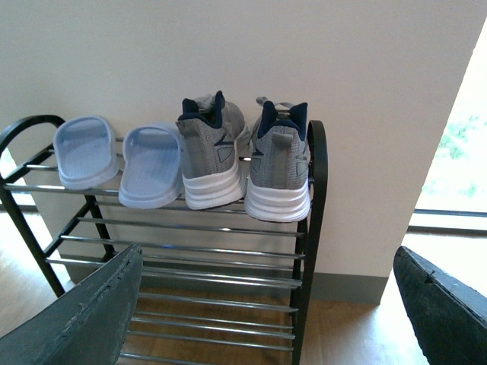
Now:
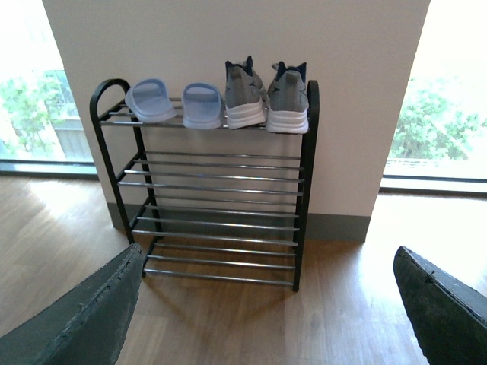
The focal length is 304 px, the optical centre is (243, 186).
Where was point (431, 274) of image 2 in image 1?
on the gripper
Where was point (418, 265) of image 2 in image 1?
on the gripper
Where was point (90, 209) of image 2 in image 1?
hidden
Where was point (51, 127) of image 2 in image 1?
hidden
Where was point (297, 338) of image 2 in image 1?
hidden
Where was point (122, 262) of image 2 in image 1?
on the gripper
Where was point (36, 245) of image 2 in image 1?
hidden
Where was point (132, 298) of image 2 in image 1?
on the gripper
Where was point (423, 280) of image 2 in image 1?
on the gripper
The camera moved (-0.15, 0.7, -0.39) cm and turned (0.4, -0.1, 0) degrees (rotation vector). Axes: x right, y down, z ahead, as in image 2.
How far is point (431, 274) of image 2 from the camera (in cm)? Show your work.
In image 1: it moves with the camera, so can't triangulate
Depth by eye ≈ 8.3 cm
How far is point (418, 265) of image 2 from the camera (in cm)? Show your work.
In image 1: it moves with the camera, so can't triangulate
Depth by eye ≈ 8.7 cm
